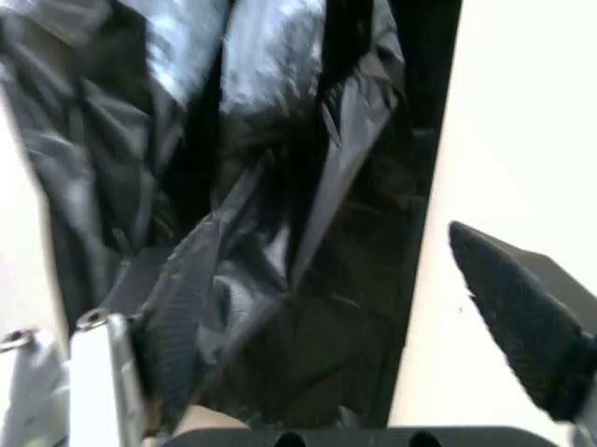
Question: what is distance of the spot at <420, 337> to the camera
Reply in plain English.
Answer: Roughly 30.9 centimeters.

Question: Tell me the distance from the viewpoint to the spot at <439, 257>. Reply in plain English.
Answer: It's about 30.0 centimeters away.

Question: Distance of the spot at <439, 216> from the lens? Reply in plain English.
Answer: Roughly 29.7 centimeters.

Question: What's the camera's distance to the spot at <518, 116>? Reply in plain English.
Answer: Roughly 27.7 centimeters from the viewpoint.

